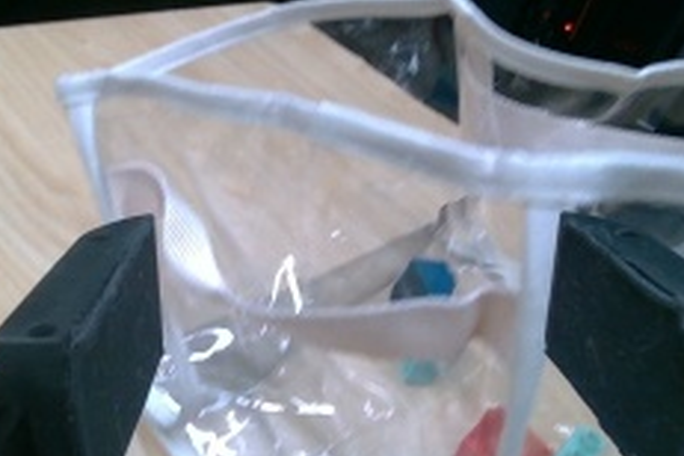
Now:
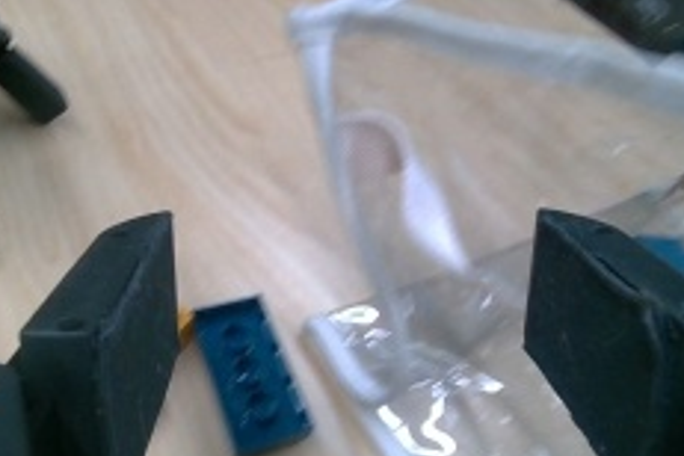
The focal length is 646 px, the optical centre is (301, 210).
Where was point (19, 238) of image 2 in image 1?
out of view
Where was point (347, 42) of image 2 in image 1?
[109, 103]
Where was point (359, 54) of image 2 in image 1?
[120, 113]
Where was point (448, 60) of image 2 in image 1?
[188, 114]
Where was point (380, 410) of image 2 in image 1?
[182, 432]
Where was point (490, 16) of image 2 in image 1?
[299, 79]
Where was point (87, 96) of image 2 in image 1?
out of view
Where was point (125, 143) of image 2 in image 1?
out of view
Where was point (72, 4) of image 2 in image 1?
out of view
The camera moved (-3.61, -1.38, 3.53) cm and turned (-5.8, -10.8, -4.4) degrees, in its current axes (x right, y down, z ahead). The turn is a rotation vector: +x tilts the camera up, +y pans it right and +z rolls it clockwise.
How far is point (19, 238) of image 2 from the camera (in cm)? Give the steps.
Match in image 1: out of view, so can't triangulate
Estimated depth ≈ 29.7 cm
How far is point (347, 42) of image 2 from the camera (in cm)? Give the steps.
Match in image 1: (109, 103)
Lens distortion: small
With the camera's turn undone = (109, 103) rotated by (5.8, 10.8, 4.4) degrees = (244, 30)
Parallax in x = 244 - 347 = -103 px
Pixels from centre = 244 - 301 = -57 px
Depth = (focal length * move right - pixels from centre * move ahead) / parallax = (646 * (-3.61) - (-57) * 3.53) / (-103) = (-2332.06 - (-201.21)) / (-103) = -2130.85 / (-103) = 20.7 cm
